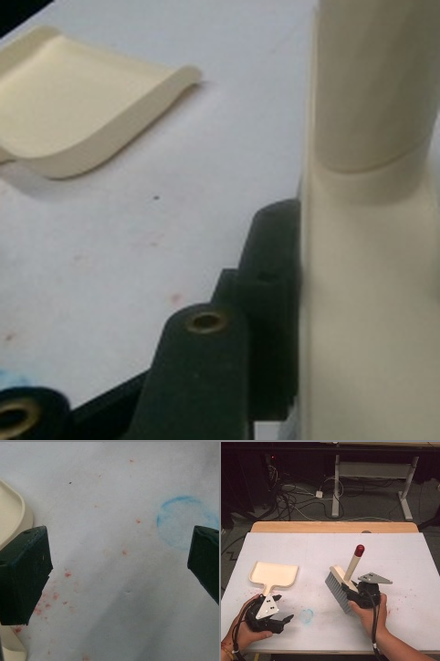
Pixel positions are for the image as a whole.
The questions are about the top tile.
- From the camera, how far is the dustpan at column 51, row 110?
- 34.4 cm
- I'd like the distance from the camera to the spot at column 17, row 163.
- 31.8 cm
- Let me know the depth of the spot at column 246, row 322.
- 7.3 cm
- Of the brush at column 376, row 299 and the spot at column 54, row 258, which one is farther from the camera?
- the spot at column 54, row 258
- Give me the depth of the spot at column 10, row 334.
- 22.5 cm
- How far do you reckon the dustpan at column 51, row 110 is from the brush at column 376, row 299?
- 30.3 cm
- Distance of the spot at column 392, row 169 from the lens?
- 9.9 cm
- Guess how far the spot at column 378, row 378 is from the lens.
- 7.3 cm
